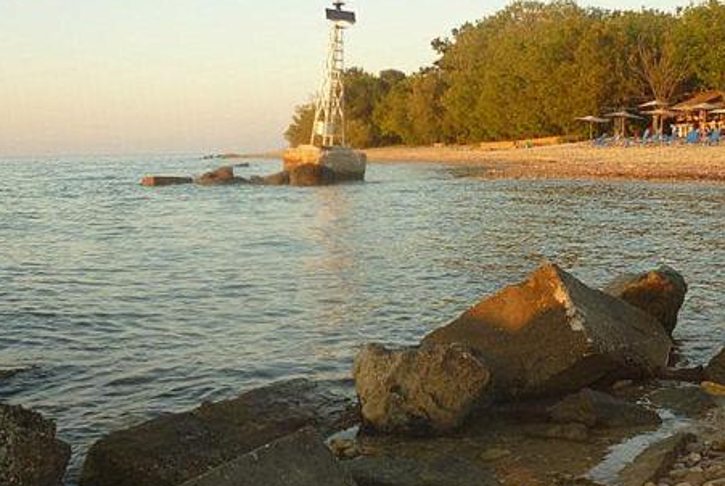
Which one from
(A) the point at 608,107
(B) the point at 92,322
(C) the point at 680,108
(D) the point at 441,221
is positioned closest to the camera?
(B) the point at 92,322

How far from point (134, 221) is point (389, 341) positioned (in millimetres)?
22993

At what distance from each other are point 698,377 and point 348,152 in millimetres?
51455

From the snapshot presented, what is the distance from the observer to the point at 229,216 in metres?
33.7

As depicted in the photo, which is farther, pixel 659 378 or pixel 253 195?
pixel 253 195

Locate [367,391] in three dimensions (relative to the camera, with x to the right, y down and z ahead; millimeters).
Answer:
(47, 1321, 7603)

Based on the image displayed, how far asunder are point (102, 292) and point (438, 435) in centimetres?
1039

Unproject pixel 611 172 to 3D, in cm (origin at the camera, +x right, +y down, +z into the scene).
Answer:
(1381, -387, 4608)

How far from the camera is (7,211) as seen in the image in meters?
37.9

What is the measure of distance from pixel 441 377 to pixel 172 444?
2305 millimetres

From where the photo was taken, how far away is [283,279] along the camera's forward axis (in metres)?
17.2

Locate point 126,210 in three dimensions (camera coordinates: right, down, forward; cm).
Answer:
(-1054, -149, 3862)

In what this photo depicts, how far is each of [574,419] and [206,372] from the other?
14.8 feet

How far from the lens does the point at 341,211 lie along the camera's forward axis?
114ft

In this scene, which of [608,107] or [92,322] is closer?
[92,322]

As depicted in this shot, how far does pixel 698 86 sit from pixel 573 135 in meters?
11.8

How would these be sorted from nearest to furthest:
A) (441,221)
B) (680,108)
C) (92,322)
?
(92,322)
(441,221)
(680,108)

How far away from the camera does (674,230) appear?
856 inches

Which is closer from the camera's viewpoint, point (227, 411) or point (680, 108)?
point (227, 411)

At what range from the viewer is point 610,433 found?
282 inches

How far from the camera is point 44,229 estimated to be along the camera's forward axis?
29413 millimetres

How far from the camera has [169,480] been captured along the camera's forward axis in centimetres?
610

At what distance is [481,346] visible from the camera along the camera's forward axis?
845cm
